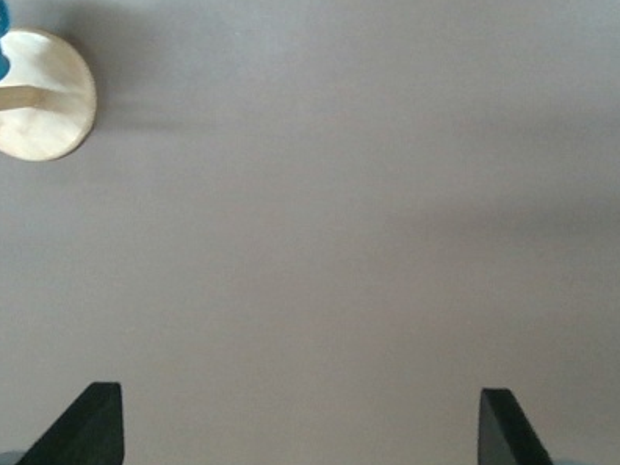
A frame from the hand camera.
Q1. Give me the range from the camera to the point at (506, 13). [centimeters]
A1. 55.1 cm

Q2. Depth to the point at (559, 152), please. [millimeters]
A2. 582 mm

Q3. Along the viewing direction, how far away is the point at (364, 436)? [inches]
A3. 27.2 in

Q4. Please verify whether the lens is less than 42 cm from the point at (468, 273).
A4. no

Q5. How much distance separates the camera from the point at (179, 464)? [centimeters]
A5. 72.2 cm

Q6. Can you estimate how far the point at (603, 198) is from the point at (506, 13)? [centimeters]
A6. 20.8 cm

